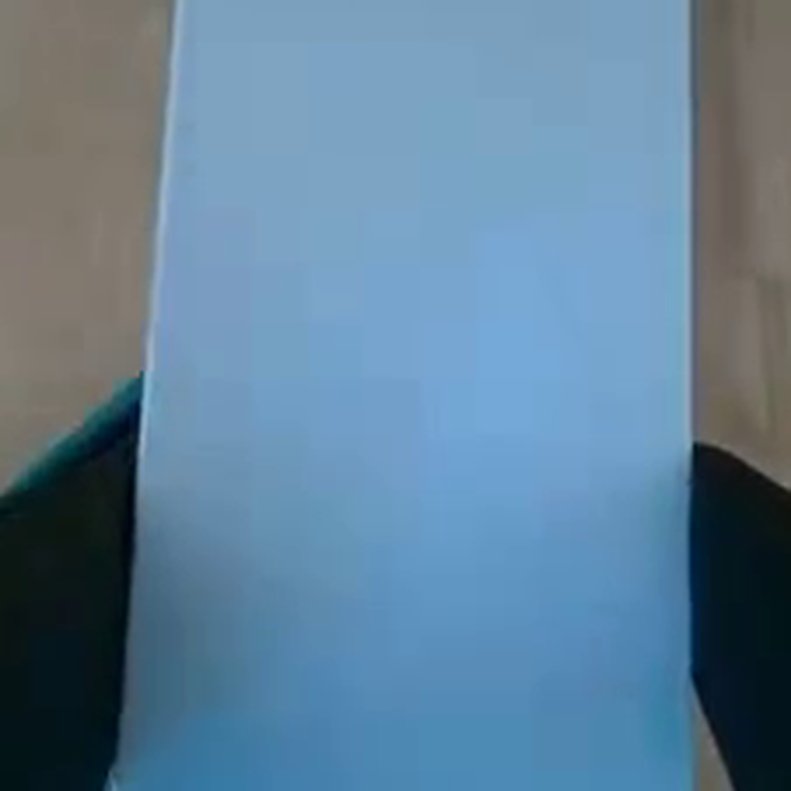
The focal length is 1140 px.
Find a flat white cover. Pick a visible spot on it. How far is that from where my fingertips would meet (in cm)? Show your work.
Where the fingertips would meet: pixel (415, 525), depth ~ 10.9 cm
Flat white cover: pixel (418, 337), depth ~ 10.1 cm
Ahead = object depth - fingertip depth = 10.1 - 10.9 = -0.8 cm
Right of the fingertips ~ 0.0 cm
Down from the fingertips ~ -1.8 cm
Straight-line distance = sqrt(ahead**2 + right**2 + down**2) = sqrt((-0.8)**2 + 0.0**2 + (-1.8)**2) = 2.0 cm
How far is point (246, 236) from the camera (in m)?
0.10
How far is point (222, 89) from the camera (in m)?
0.10
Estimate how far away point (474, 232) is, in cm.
10.3
